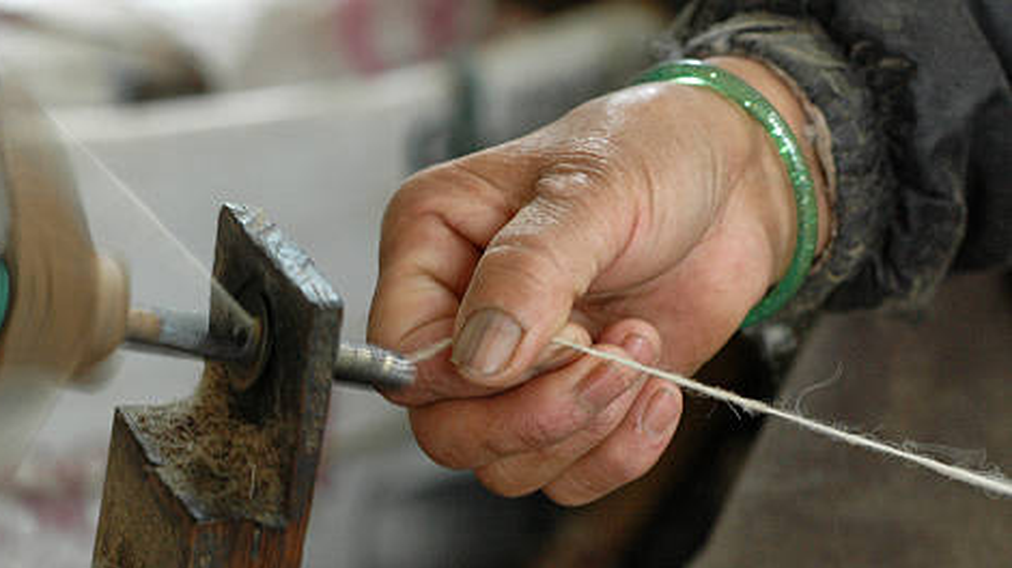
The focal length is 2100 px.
[request] Which of these is closer to the viewer: the spot at x=156, y=452 or the green jade bangle @ x=784, y=151?
[reply] The spot at x=156, y=452
[request] distance camera the wooden block @ x=222, y=487
[inches] Roughly is fine. Say it as you would aloud.
[reply] Nineteen inches
[request] which one closer to camera, the metal shaft @ x=246, y=347 or the spot at x=937, y=403?
[reply] The metal shaft @ x=246, y=347
